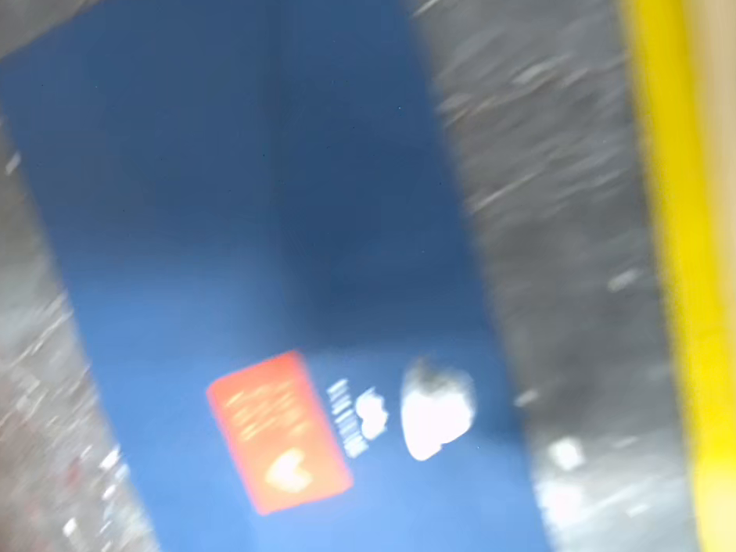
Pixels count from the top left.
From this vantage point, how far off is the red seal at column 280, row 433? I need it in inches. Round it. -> Its depth is about 5 inches.
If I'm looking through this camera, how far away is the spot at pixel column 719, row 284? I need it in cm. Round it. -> I'd say 11 centimetres.
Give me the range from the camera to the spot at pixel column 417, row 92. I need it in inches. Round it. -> Approximately 5 inches.
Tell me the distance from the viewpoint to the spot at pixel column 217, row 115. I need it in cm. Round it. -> About 12 centimetres.
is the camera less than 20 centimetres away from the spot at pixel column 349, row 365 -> Yes
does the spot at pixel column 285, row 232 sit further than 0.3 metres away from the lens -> No
